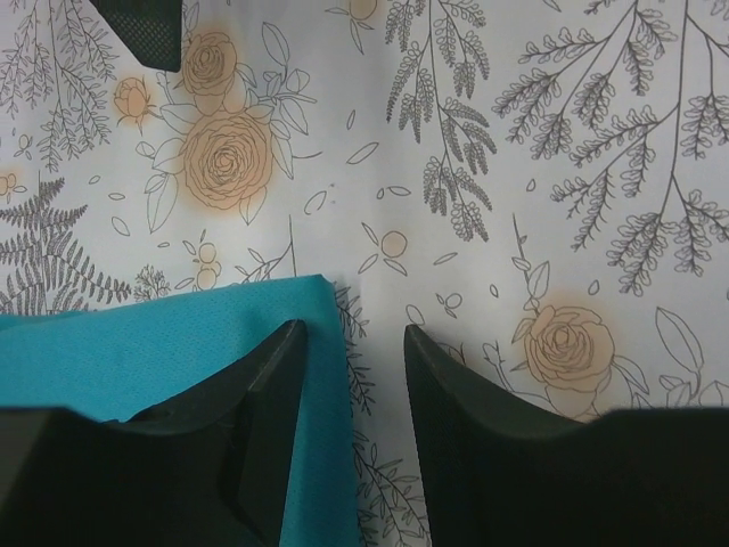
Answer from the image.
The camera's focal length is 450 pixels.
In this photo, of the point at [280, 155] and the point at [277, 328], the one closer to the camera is the point at [277, 328].
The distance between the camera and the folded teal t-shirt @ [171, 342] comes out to 6 inches.
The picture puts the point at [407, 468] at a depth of 6 inches.
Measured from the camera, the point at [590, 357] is 5 inches away.
